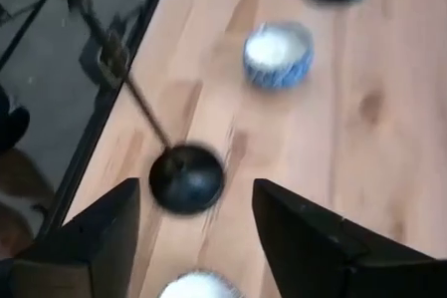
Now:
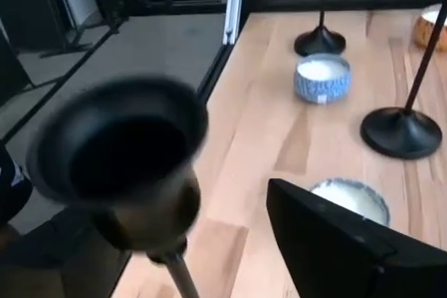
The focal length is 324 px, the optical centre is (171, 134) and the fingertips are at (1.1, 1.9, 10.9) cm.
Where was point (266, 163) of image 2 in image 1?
[218, 29]
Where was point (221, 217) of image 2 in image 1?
[179, 75]
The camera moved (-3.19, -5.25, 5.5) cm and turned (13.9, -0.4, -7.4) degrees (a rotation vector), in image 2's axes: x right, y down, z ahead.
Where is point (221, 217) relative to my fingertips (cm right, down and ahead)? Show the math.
Match in image 1: (179, 75)
Lens distortion: small
Corrected for the turn = (179, 75) rotated by (-13.9, 0.4, 7.4) degrees = (184, 156)
Shift in y = 156 - 217 = -61 px
Pixels from centre = 156 - 134 = 22 px
Depth = (focal length * move down - pixels from centre * move ahead) / shift = (324 * (-5.25) - 22 * 5.5) / (-61) = (-1701 - 121) / (-61) = -1822 / (-61) = 29.9 cm
Right of the camera = (x - centre x) * depth / focal length = (221 - 171) * 29.9 / 324 = 4.6 cm
Down from the camera = (y - centre y) * depth / focal length = (217 - 134) * 29.9 / 324 = 7.7 cm
Offset = (right, down, depth) - fingertips = (4.6, 7.7, 29.9) - (1.1, 1.9, 10.9) = (3.5, 5.8, 19.0) cm
Between the fingers? no
